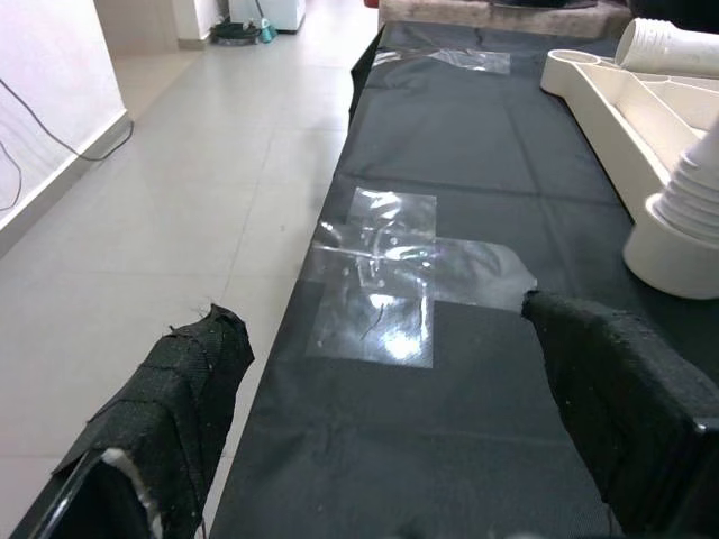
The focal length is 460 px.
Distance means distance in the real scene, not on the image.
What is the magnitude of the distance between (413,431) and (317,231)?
14.7 cm

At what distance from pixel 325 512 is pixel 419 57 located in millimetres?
573

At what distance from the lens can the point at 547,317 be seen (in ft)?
0.32

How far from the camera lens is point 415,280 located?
9.90 inches

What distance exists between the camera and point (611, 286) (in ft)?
0.85

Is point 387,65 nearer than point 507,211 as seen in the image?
No

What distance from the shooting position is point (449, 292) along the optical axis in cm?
24.5

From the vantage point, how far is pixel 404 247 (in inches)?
10.82

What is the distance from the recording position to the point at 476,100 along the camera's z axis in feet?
1.58

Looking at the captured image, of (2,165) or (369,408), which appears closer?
(369,408)

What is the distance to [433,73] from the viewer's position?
1.782ft

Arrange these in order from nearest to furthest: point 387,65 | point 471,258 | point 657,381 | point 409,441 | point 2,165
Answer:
point 657,381
point 409,441
point 471,258
point 387,65
point 2,165

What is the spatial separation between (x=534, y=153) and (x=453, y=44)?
36.2 cm

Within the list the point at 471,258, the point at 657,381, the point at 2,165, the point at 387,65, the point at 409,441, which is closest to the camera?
the point at 657,381

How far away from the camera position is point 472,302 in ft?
0.79

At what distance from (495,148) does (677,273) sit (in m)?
0.19

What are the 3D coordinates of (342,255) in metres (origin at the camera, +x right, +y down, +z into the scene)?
(-0.012, -0.009, 0.266)

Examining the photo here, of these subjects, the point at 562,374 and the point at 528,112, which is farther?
the point at 528,112

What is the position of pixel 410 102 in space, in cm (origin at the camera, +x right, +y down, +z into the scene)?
(4.9, -17.1, 46.5)

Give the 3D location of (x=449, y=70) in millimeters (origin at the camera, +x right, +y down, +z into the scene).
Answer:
(107, -247, 559)

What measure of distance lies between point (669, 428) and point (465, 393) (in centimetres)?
13.7

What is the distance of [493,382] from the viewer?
200mm

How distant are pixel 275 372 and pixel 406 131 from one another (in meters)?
0.28
